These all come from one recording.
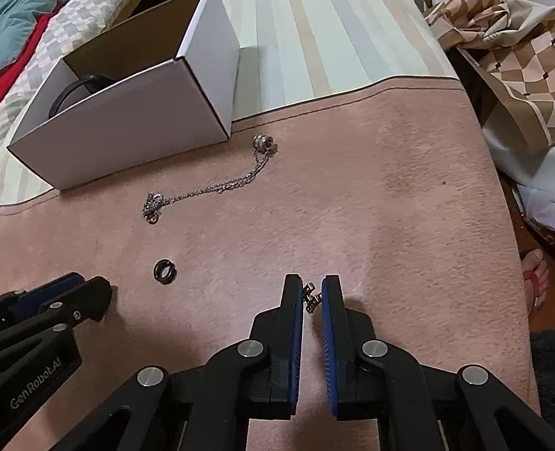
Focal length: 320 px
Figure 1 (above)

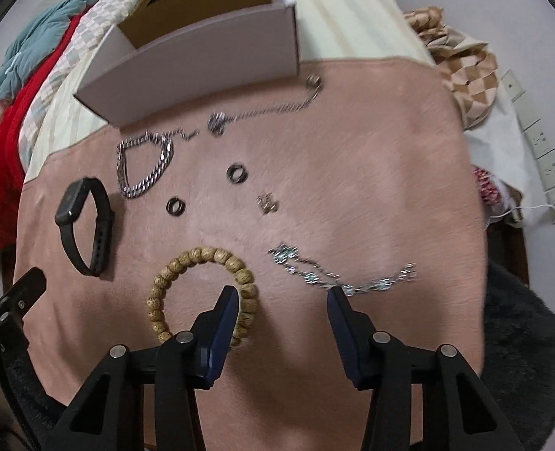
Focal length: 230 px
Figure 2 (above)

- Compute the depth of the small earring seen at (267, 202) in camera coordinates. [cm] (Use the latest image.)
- 14.8 centimeters
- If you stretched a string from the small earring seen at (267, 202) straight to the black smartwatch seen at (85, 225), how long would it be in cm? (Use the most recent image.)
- 18.0 centimeters
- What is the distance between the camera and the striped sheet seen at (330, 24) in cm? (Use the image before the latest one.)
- 24.6 centimeters
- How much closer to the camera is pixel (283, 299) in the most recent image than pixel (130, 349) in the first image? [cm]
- 2.9 centimeters
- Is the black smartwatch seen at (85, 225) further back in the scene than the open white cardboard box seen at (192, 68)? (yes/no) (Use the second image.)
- Yes
